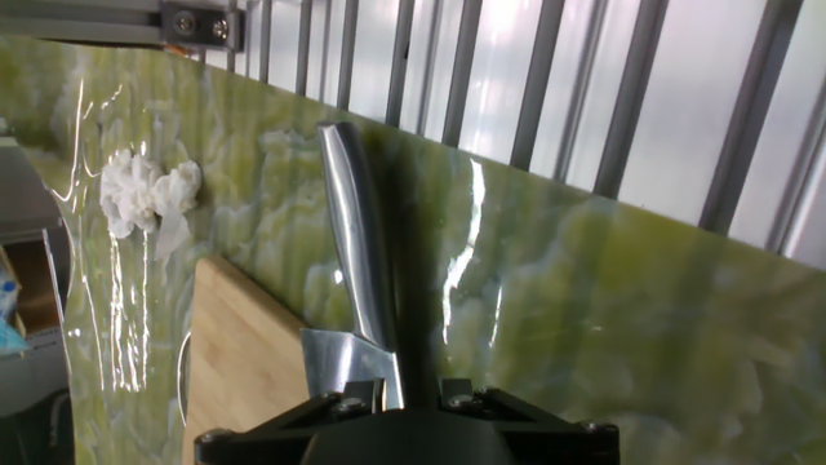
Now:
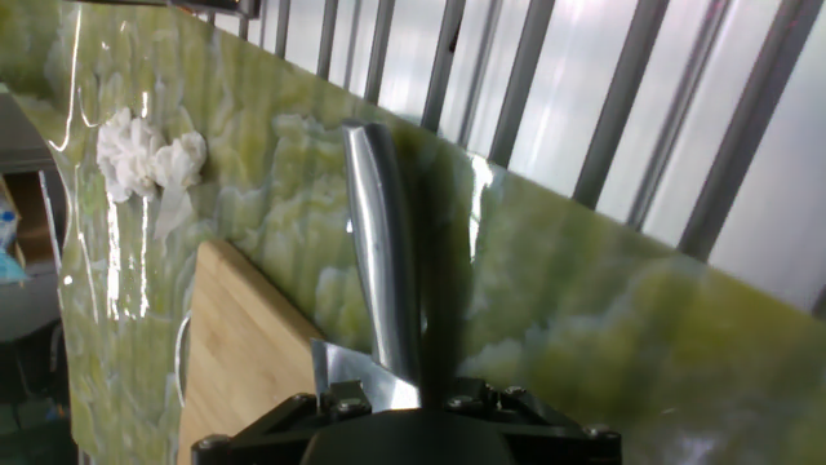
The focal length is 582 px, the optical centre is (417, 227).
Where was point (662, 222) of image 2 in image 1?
[579, 174]
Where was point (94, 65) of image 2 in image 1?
[97, 115]
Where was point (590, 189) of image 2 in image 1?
[523, 156]
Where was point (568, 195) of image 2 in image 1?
[506, 163]
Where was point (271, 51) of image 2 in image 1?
[256, 78]
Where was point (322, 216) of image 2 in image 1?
[306, 218]
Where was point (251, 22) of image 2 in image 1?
[237, 56]
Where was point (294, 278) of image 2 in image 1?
[284, 281]
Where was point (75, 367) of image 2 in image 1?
[79, 413]
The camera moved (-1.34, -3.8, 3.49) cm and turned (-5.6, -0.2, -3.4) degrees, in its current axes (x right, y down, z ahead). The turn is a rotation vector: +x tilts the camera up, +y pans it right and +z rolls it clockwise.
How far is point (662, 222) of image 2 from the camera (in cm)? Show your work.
Same point in image 1: (579, 174)
Lens distortion: small
Corrected for the turn = (579, 174) rotated by (5.6, 0.2, 3.4) degrees = (588, 126)
Disparity in y = 126 − 222 = -96 px
Pixels from centre = 126 − 227 = -101 px
Depth = (focal length × move down − pixels from centre × move ahead) ÷ disparity = (582 × (-3.8) − (-101) × 3.49) ÷ (-96) = (-2211.6 − (-352.49)) ÷ (-96) = -1859.11 ÷ (-96) = 19.4 cm
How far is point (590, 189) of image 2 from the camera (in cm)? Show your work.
Same point in image 1: (523, 156)
Lens distortion: small
Corrected for the turn = (523, 156) rotated by (5.6, 0.2, 3.4) degrees = (533, 104)
Disparity in y = 104 − 189 = -85 px
Pixels from centre = 104 − 227 = -123 px
Depth = (focal length × move down − pixels from centre × move ahead) ÷ disparity = (582 × (-3.8) − (-123) × 3.49) ÷ (-85) = (-2211.6 − (-429.27)) ÷ (-85) = -1782.33 ÷ (-85) = 21.0 cm
